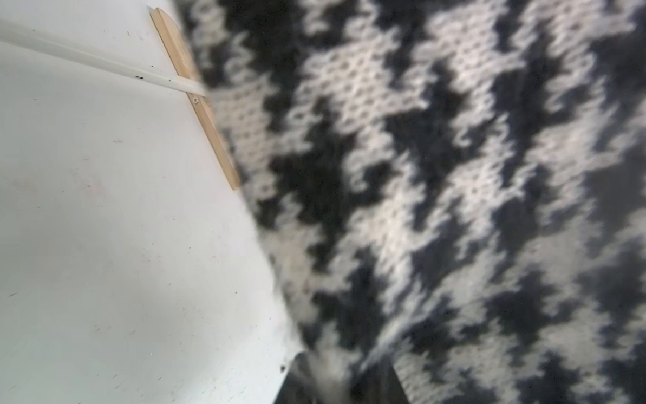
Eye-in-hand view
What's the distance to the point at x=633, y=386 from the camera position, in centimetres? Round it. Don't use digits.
Ten centimetres.
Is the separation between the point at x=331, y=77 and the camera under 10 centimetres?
Yep.
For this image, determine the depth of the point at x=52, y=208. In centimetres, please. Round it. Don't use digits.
Twenty-three centimetres.
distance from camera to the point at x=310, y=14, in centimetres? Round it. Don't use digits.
Six centimetres.
